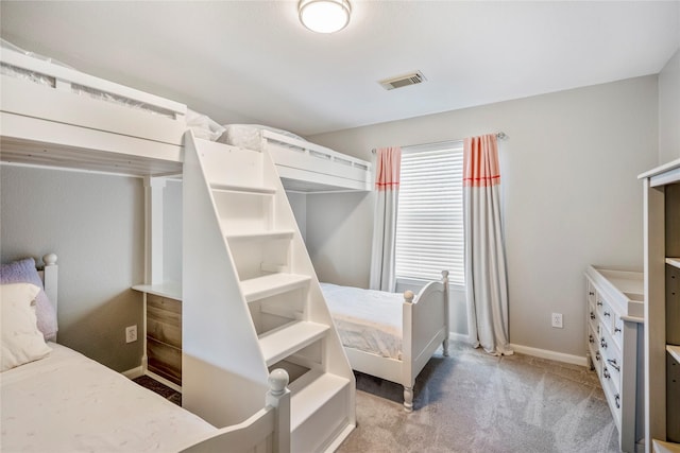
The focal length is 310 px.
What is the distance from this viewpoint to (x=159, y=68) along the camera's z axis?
2.34 m

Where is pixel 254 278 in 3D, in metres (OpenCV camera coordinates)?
(-0.56, 0.34, 2.05)

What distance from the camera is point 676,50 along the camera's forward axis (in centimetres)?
209

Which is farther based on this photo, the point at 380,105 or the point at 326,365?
the point at 380,105

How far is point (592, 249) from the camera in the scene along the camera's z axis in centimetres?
266

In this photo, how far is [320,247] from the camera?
13.5ft

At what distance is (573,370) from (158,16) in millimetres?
3884

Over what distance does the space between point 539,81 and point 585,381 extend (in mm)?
2413

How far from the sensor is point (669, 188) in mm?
1379

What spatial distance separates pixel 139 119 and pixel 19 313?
130 centimetres

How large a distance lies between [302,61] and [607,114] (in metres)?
2.52

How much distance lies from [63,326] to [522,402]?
3.27m

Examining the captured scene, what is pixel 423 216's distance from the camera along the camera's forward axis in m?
3.44

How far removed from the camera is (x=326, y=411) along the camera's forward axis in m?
1.65

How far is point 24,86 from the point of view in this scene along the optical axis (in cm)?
123

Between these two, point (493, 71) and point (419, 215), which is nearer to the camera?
point (493, 71)

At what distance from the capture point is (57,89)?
52.6 inches

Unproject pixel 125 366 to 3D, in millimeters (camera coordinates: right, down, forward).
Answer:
(-1719, 1126, 2510)

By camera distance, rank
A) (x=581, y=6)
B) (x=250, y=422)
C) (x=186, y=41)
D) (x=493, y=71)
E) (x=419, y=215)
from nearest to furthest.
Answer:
(x=250, y=422)
(x=581, y=6)
(x=186, y=41)
(x=493, y=71)
(x=419, y=215)

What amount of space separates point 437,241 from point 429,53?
1.88 m

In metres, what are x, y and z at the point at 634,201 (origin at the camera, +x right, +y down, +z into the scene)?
(2.36, -0.20, 2.50)

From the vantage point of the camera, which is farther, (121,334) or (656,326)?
(121,334)

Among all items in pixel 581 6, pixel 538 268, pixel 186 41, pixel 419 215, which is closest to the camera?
pixel 581 6
